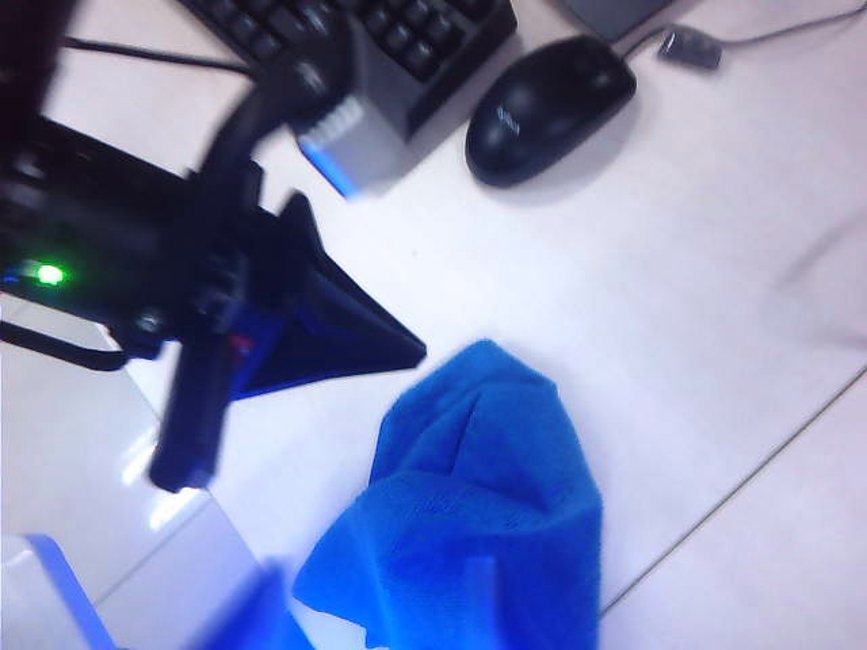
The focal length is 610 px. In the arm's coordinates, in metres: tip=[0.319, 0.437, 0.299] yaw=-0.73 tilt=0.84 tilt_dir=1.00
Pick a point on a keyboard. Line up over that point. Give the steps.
Keyboard: pixel (423, 48)
Spot straight below the gripper: (500, 521)
Gap right in the image ≈ -0.045 m
Gap up in the image ≈ 0.269 m
Image right, in the arm's axes = (cos(yaw), sin(yaw)) = (cos(-0.73), sin(-0.73)) = (0.745, -0.667)
Image up, in the arm's axes = (-sin(yaw), cos(yaw)) = (0.667, 0.745)
Move = gap right · image right + gap up · image up = -0.045 · (0.745, -0.667) + 0.269 · (0.667, 0.745) = (0.146, 0.230) m
Target = tip + move = (0.319, 0.437) + (0.146, 0.230) = (0.465, 0.667) m
Length of the move = √(0.146² + 0.230²) = 0.272 m
Lined up before the move (within 0.02 m)? 0.272 ≥ 0.02, so no
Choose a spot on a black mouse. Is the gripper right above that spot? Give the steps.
Black mouse: pixel (558, 94)
Spot straight below the gripper: (500, 521)
Gap right in the image ≈ 0.034 m
Gap up in the image ≈ 0.235 m
Image right, in the arm's axes = (cos(yaw), sin(yaw)) = (cos(-0.73), sin(-0.73)) = (0.745, -0.667)
Image up, in the arm's axes = (-sin(yaw), cos(yaw)) = (0.667, 0.745)
Move = gap right · image right + gap up · image up = 0.034 · (0.745, -0.667) + 0.235 · (0.667, 0.745) = (0.182, 0.152) m
Target = tip + move = (0.319, 0.437) + (0.182, 0.152) = (0.501, 0.589) m
Length of the move = √(0.182² + 0.152²) = 0.237 m
Lined up (within 0.02 m)? 0.237 ≥ 0.02, so no
